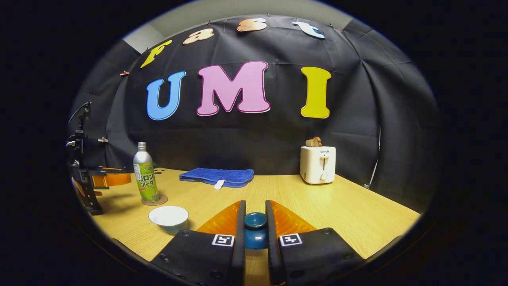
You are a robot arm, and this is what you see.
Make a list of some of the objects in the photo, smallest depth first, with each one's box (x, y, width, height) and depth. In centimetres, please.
1. white toaster: [300, 146, 36, 38]; 44.9 cm
2. blue towel: [179, 168, 75, 19]; 55.2 cm
3. colorful letter cutout: [197, 61, 73, 55]; 55.3 cm
4. colorful letter cutout: [301, 67, 30, 51]; 56.0 cm
5. colorful letter cutout: [146, 72, 40, 48]; 59.0 cm

